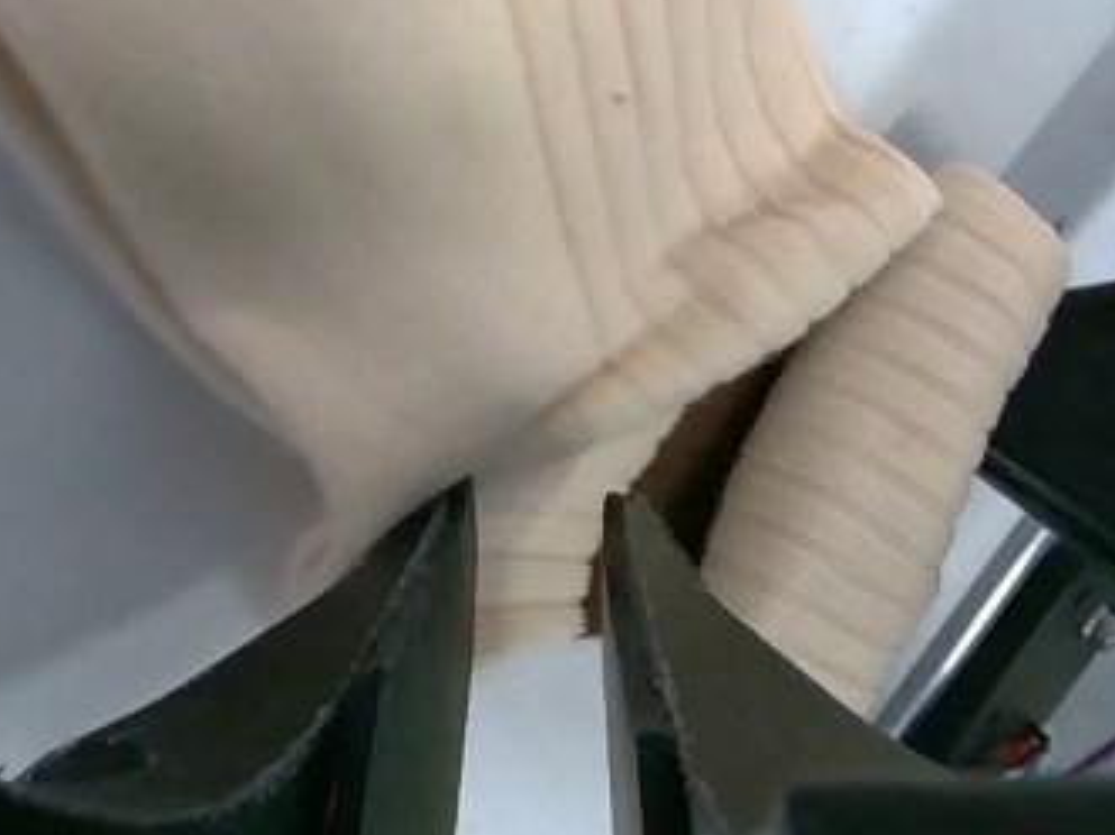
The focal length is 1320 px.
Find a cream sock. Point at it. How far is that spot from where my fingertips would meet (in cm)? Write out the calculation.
Where the fingertips would meet: at (535, 515), depth ≈ 14.9 cm
Cream sock: at (830, 543), depth ≈ 17.9 cm
Forward = object depth - fingertip depth = 17.9 - 14.9 = 3.0 cm
Right of the fingertips ≈ 3.9 cm
Down from the fingertips ≈ 0.7 cm
Straight-line distance = √(forward² + right² + down²) = √(3.0² + 3.9² + 0.7²) = 5.0 cm
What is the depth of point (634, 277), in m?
0.15
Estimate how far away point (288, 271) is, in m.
0.12
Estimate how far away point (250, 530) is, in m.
0.14
